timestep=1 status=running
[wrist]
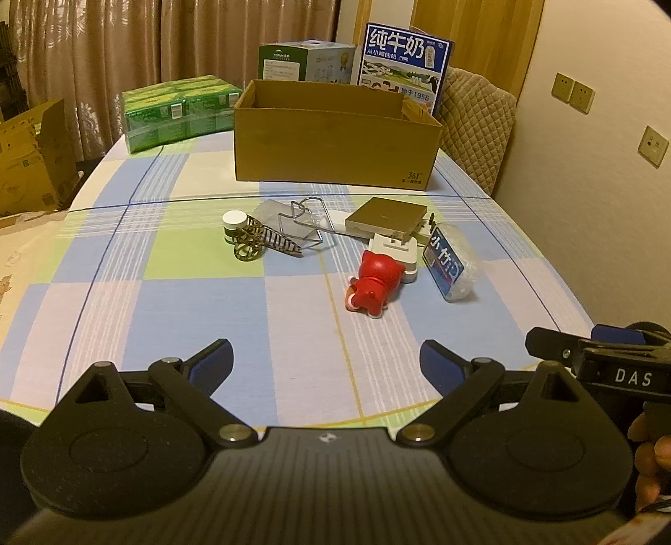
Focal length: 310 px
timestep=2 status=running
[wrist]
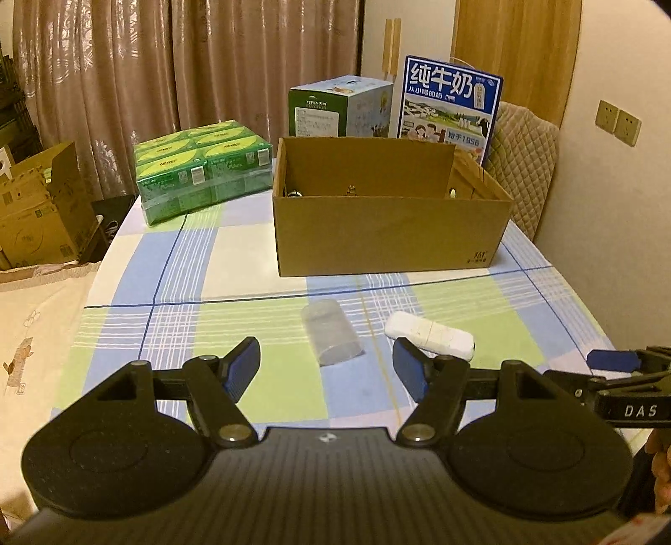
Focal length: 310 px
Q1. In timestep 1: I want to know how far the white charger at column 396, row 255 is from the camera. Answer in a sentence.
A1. Judging by eye, the white charger at column 396, row 255 is 35.6 centimetres from the camera.

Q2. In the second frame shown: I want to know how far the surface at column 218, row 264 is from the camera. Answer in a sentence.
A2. Measured from the camera, the surface at column 218, row 264 is 45.0 centimetres away.

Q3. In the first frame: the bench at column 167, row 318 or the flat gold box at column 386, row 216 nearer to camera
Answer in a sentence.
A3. Of the flat gold box at column 386, row 216 and the bench at column 167, row 318, the one nearer the lens is the bench.

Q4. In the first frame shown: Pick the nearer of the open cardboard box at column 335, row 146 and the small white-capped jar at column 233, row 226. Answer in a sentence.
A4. Comparing the open cardboard box at column 335, row 146 with the small white-capped jar at column 233, row 226, the nearer to the camera is the small white-capped jar.

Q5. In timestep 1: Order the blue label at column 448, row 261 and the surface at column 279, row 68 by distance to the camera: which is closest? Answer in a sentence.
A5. When the blue label at column 448, row 261 and the surface at column 279, row 68 are compared by distance to the camera, the closer is the blue label at column 448, row 261.

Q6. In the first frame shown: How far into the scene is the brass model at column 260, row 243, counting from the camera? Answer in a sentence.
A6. The estimated depth of the brass model at column 260, row 243 from the camera is 37.7 centimetres.

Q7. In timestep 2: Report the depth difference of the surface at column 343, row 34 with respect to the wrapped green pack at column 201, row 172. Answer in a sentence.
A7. Taking the wrapped green pack at column 201, row 172 as the reference, the surface at column 343, row 34 is farther away by 67.1 centimetres.

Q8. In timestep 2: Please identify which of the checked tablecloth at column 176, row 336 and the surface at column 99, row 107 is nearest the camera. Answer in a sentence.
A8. Depth-wise, of the checked tablecloth at column 176, row 336 and the surface at column 99, row 107, the nearer is the checked tablecloth at column 176, row 336.

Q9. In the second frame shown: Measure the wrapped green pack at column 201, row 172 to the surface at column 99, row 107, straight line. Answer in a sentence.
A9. The distance separating the wrapped green pack at column 201, row 172 and the surface at column 99, row 107 is roughly 126.2 centimetres.

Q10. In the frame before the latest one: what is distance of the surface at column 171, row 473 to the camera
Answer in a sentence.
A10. The picture puts the surface at column 171, row 473 at a depth of 4.4 centimetres.

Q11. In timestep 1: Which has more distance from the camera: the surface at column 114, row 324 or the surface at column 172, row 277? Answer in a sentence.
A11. Measured from the camera, the farther of the surface at column 172, row 277 and the surface at column 114, row 324 is the surface at column 172, row 277.

